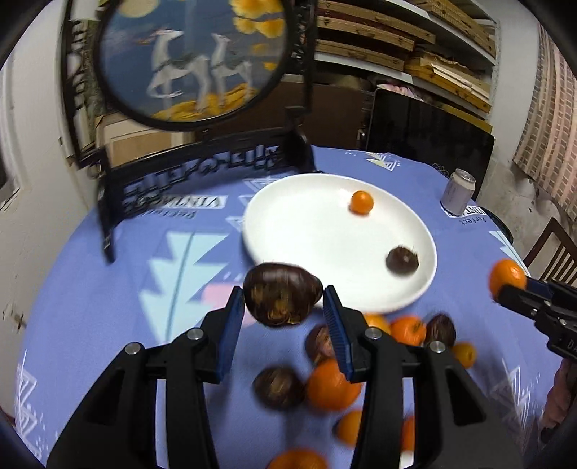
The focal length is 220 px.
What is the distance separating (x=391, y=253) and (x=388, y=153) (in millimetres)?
453

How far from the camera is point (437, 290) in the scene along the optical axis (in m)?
0.239

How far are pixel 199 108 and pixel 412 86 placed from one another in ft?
4.053

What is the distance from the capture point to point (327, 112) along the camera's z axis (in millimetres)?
954

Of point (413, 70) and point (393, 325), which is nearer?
point (393, 325)

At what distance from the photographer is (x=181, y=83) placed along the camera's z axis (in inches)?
8.89

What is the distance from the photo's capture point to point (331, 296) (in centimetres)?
10.5

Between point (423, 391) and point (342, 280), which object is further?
point (342, 280)

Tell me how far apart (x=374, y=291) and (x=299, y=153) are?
0.929 ft

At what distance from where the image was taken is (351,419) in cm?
11.5

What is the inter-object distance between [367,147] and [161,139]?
104.3 cm

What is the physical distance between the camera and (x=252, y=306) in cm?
11.1

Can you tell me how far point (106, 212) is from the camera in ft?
0.748

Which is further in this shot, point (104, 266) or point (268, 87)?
point (268, 87)

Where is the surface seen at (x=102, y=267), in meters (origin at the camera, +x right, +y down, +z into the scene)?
(-0.250, 0.043, 0.222)

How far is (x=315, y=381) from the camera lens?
13.5 centimetres

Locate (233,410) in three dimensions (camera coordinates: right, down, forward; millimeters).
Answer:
(-43, 143, 136)

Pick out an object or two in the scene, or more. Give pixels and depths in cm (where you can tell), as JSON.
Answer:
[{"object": "white plate", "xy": [288, 231], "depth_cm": 29.3}, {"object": "drink can", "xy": [459, 192], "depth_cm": 34.7}, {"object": "dark brown fruit", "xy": [282, 294], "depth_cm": 10.8}, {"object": "orange fruit", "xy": [507, 276]}, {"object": "desk", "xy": [90, 307]}]
